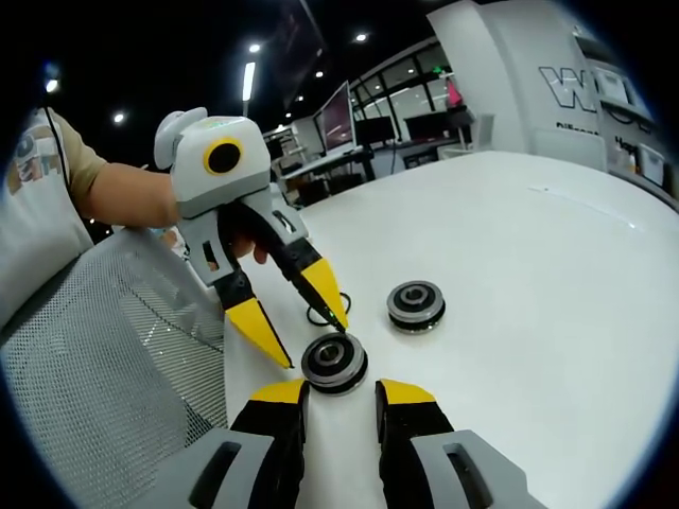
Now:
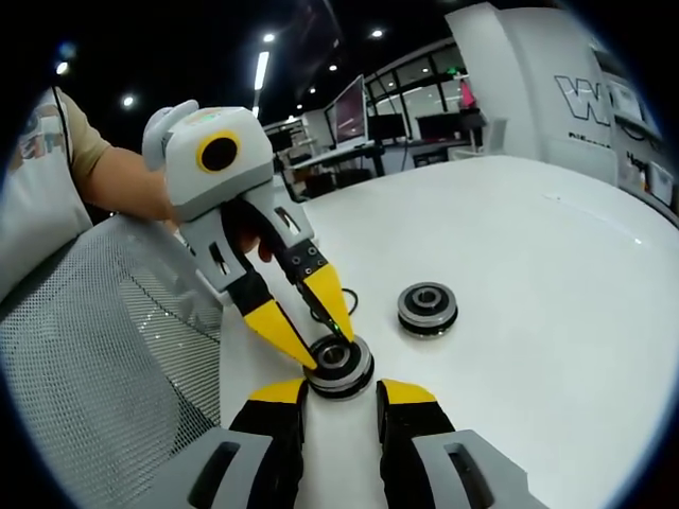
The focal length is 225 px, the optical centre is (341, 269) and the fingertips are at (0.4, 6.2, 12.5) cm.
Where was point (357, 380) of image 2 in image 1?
[352, 375]
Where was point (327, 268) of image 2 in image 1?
[323, 262]
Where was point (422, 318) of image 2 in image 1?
[411, 314]
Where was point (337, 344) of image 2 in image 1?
[333, 342]
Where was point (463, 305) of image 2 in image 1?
[451, 301]
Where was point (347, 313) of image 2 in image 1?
[344, 312]
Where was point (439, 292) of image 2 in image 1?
[426, 289]
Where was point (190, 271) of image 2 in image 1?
[191, 286]
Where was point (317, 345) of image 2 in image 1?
[315, 344]
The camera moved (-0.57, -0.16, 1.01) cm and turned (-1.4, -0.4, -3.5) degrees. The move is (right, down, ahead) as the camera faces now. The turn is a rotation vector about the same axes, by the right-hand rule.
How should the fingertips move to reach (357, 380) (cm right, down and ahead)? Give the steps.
In image 1: (352, 375)
Lens distortion: too large to triangulate
Depth ≈ 11.3 cm
Right of the camera ≈ 0.9 cm
Down from the camera ≈ 6.1 cm
Offset = (right, down, depth) − fingertips = (0.9, 6.1, 11.3) − (0.4, 6.2, 12.5) = (0.5, -0.1, -1.2) cm
Between the fingers? yes
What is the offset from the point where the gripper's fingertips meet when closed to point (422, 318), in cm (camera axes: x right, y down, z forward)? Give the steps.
In image 1: (411, 314)
Lens distortion: too large to triangulate
Depth ≈ 13.4 cm
Right of the camera ≈ 5.1 cm
Down from the camera ≈ 3.1 cm
Offset = (right, down, depth) − fingertips = (5.1, 3.1, 13.4) − (0.4, 6.2, 12.5) = (4.7, -3.1, 0.9) cm
Between the fingers? no
